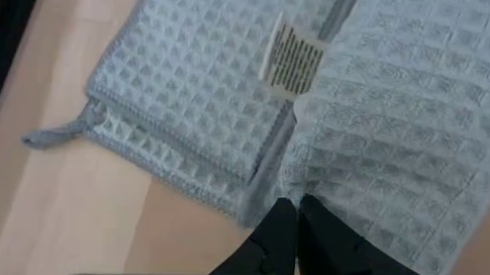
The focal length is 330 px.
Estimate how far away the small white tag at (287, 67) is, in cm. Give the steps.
Real size: about 2.4 cm
Edge pixels: (277, 93), (301, 33)
Apparent size = sqrt((301 - 277)^2 + (93 - 33)^2) = 65 px
Depth = focal length * real size / apparent size = 330 * 2.4 / 65 = 12.2 cm
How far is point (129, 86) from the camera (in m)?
0.135
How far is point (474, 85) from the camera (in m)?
0.101
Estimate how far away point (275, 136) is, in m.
0.120
